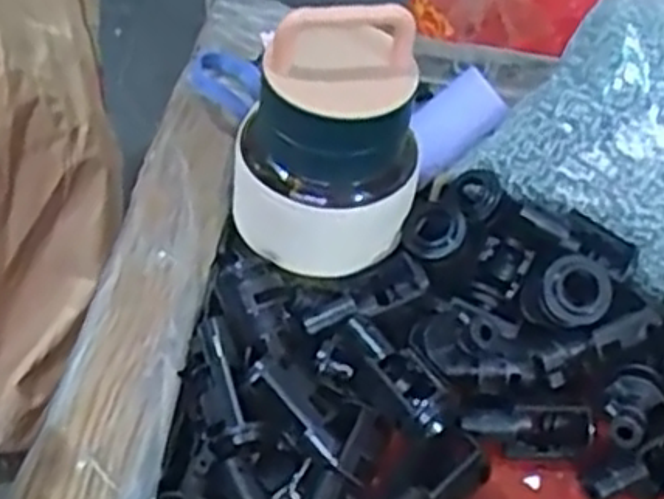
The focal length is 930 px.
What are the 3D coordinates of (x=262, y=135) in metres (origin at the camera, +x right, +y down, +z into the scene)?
(-0.028, -0.046, 0.371)

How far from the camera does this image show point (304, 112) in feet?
1.13

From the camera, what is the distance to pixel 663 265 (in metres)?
0.40

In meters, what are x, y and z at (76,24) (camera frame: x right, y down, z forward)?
(-0.256, -0.226, 0.928)

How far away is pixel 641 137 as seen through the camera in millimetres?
391

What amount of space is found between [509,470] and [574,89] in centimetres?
16.8

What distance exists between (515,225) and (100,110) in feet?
2.06

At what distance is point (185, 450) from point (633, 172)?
8.50 inches

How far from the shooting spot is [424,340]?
36.9 centimetres

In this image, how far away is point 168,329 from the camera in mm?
384

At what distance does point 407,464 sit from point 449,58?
9.27 inches

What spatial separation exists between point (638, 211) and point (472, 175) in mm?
74

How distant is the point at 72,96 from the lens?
87.5 centimetres

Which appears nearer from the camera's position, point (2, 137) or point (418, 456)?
point (418, 456)

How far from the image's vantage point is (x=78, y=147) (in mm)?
892

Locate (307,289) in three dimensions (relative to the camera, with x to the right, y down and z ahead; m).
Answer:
(-0.010, 0.017, 0.402)

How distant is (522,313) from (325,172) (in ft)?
0.35

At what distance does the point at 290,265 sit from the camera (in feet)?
1.29

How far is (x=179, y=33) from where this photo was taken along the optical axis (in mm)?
1896

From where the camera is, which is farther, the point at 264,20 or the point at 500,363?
the point at 264,20

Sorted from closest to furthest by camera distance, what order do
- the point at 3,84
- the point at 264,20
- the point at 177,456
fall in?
the point at 177,456 → the point at 264,20 → the point at 3,84

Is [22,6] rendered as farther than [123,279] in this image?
Yes

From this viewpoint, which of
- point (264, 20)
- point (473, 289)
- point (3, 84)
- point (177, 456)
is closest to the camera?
point (177, 456)
